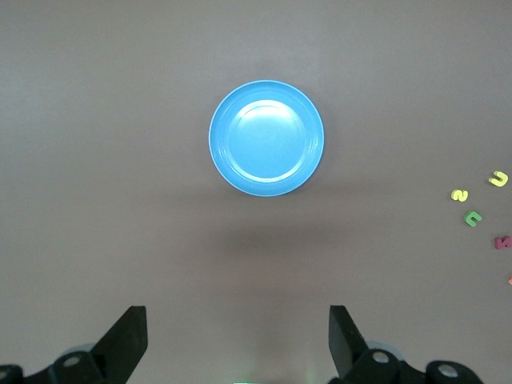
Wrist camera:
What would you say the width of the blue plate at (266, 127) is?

It measures about 196 mm.

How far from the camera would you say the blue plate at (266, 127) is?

Roughly 541 mm from the viewpoint.

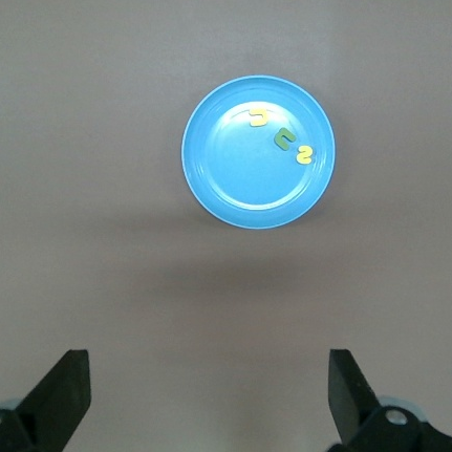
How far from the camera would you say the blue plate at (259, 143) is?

Roughly 538 mm from the viewpoint.

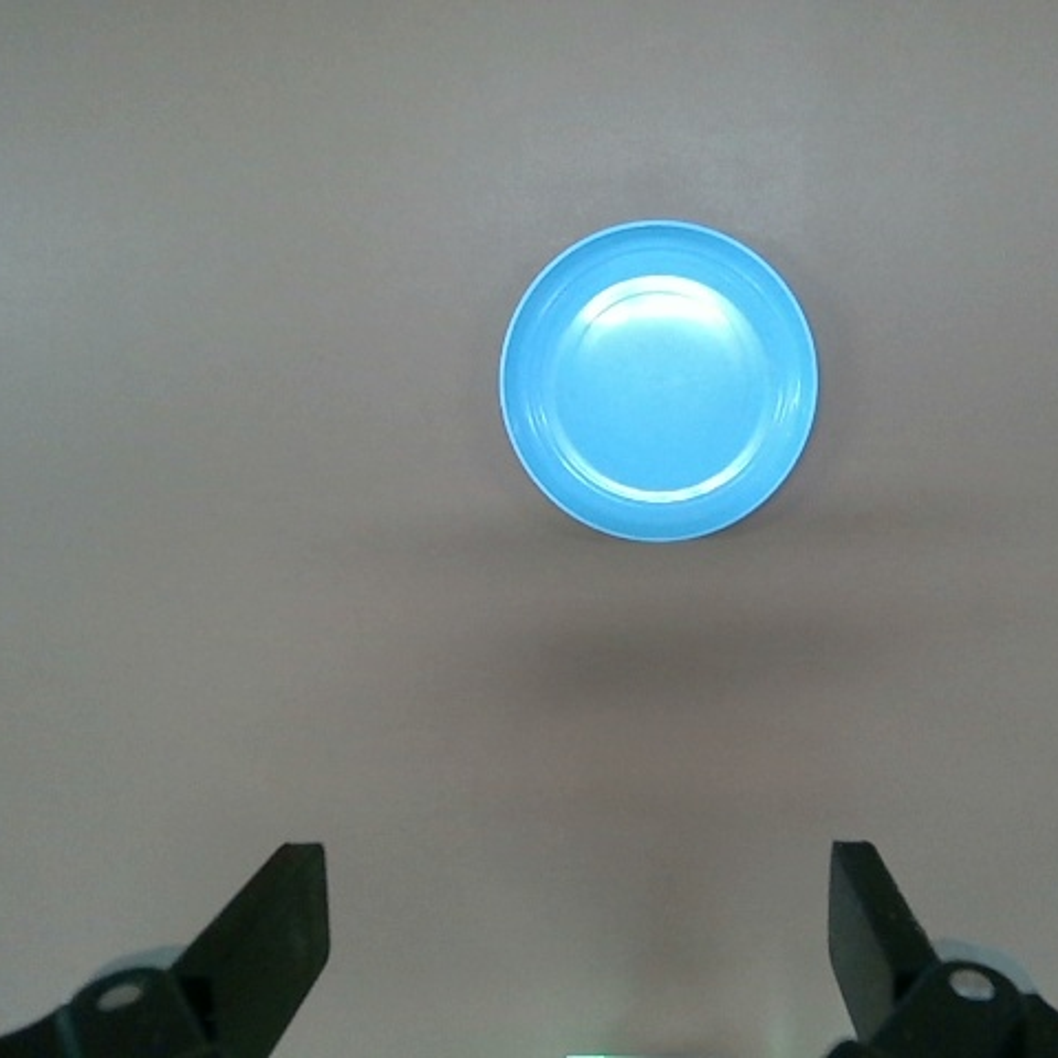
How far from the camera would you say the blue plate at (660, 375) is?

Roughly 545 mm from the viewpoint.

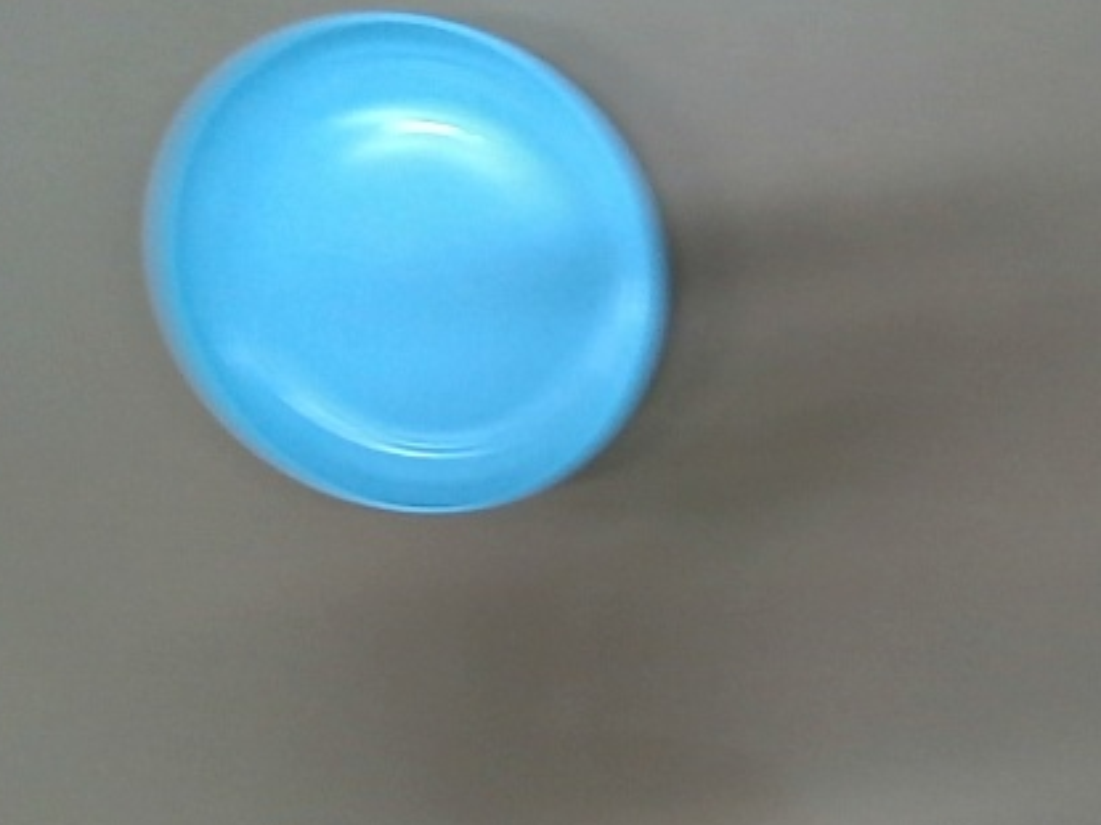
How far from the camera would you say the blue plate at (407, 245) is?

Roughly 415 mm from the viewpoint.

